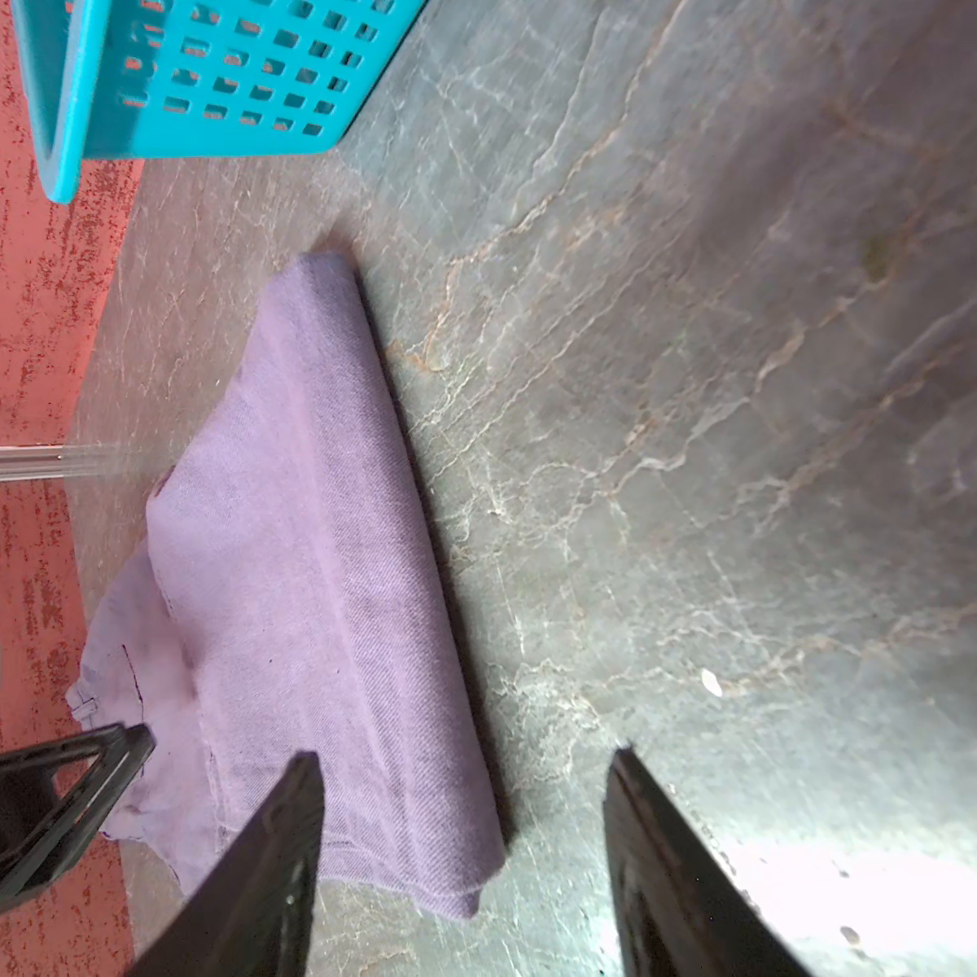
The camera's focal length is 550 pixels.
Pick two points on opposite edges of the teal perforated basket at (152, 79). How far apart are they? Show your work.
True span ≈ 12.1 cm
Edges: (27, 101), (364, 101)
Span in the image = 364 − 27 = 337 px
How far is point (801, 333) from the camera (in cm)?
12.3
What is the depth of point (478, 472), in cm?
19.8
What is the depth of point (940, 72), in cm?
10.3
